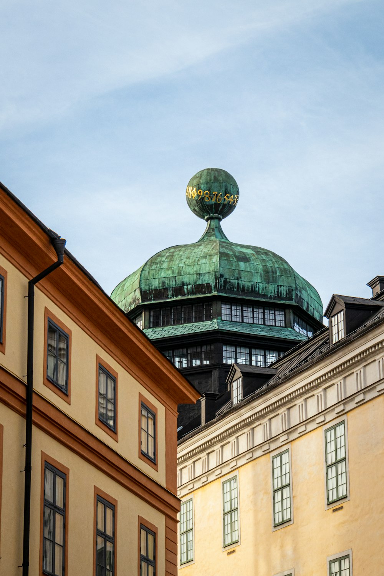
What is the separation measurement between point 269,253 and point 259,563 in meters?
25.9

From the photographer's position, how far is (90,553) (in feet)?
72.8

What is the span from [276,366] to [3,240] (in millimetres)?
22109

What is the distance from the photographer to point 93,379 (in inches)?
941

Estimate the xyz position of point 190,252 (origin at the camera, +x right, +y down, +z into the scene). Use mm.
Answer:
(-85, -1774, 56469)

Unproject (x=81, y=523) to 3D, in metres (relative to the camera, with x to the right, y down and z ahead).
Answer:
(-2.12, 4.53, 21.98)

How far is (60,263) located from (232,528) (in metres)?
16.8

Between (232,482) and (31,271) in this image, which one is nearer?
(31,271)

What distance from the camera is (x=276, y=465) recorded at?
111 feet

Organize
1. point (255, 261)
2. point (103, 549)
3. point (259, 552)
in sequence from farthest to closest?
point (255, 261) > point (259, 552) > point (103, 549)

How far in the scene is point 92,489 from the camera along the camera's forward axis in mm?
22781

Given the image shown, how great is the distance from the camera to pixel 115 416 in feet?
81.5

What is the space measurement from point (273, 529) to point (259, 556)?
0.99 m

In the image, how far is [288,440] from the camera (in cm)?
3316

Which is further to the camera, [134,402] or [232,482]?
[232,482]

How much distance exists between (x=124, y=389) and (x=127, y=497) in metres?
2.48

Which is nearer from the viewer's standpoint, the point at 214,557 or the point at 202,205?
the point at 214,557

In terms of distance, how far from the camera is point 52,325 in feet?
72.1

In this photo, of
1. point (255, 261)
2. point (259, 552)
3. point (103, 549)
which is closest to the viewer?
point (103, 549)

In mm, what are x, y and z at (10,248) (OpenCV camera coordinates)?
(-3244, -709, 20391)

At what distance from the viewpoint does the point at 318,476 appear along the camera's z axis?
31.2 meters

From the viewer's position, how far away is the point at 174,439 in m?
29.0

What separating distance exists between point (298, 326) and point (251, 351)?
3708 mm
